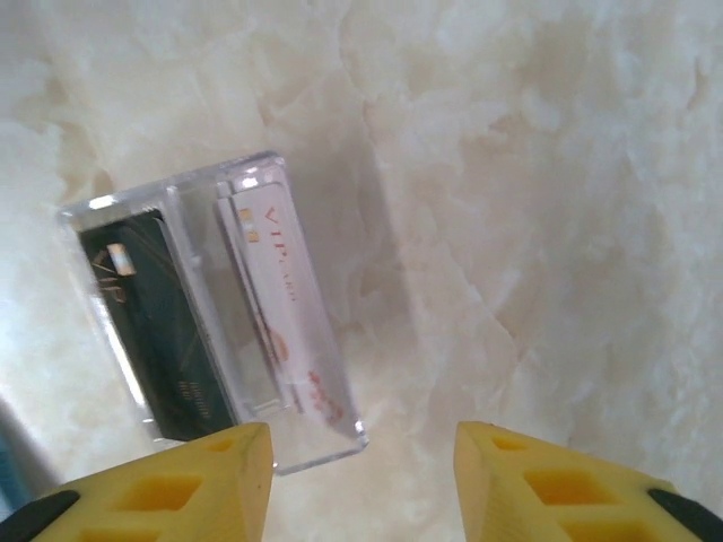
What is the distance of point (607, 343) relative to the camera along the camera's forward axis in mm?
257

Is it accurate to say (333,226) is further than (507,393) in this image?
No

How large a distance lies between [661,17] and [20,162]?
12.06 inches

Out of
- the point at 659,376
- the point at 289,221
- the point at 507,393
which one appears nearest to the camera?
the point at 289,221

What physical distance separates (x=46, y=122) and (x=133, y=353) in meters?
0.093

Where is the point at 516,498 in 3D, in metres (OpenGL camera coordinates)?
(0.022, -0.031, -0.062)

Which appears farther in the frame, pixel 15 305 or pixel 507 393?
pixel 507 393

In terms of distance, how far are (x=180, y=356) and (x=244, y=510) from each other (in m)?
0.092

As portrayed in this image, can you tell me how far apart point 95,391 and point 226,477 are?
0.146m

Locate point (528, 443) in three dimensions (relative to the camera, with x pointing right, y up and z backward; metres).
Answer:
(0.030, -0.030, -0.079)

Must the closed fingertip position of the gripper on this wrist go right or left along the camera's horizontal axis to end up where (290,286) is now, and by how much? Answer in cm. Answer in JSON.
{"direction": "left", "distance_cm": 2.3}

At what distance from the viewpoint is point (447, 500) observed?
243mm

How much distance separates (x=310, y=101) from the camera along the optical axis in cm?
18.9

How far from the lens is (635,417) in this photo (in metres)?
0.274

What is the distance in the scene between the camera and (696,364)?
0.920ft

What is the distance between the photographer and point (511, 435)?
0.083 meters

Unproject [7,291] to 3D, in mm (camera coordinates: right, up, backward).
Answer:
(-135, -6, -167)

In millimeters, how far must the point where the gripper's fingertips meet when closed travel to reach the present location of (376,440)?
139

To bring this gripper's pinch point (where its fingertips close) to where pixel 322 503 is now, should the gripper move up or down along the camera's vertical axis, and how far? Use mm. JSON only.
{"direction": "down", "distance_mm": 78}

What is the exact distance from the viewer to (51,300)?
6.78 inches

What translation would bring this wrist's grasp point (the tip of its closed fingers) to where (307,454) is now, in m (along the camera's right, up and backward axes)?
(-0.019, -0.026, -0.058)

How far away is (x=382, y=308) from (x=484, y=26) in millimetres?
140

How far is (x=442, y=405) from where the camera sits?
23.2 cm

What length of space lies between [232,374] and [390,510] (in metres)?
0.139

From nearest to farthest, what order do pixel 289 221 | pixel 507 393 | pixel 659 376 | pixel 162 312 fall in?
pixel 289 221, pixel 162 312, pixel 507 393, pixel 659 376

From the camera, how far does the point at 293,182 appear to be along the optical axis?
0.192 meters

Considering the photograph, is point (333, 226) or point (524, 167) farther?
point (524, 167)
